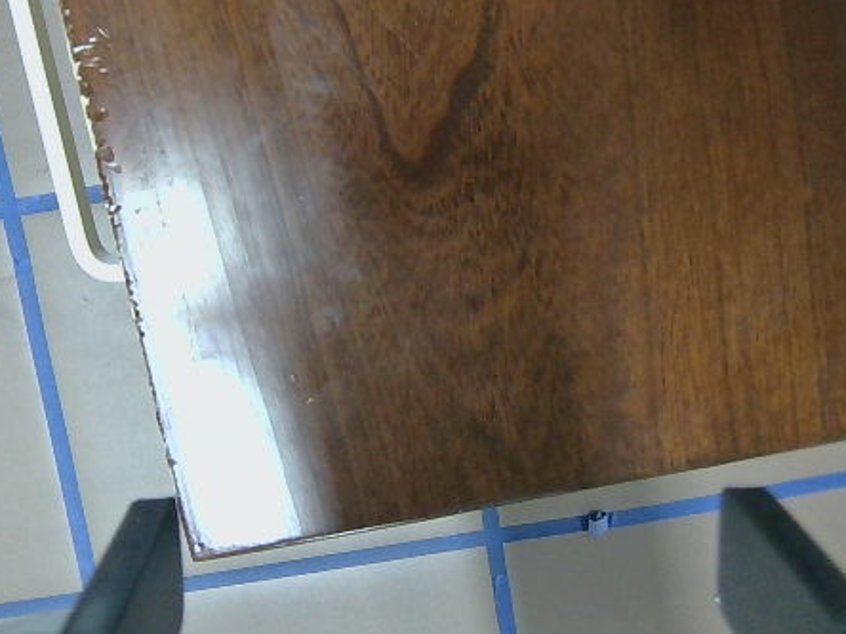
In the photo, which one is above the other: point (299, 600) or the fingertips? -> the fingertips
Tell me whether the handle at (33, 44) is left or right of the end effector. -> left
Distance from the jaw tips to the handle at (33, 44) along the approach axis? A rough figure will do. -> 0.19 m
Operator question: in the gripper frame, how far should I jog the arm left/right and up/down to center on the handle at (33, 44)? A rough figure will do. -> left by 0.14 m, up by 0.09 m
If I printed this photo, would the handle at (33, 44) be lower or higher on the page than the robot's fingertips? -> higher
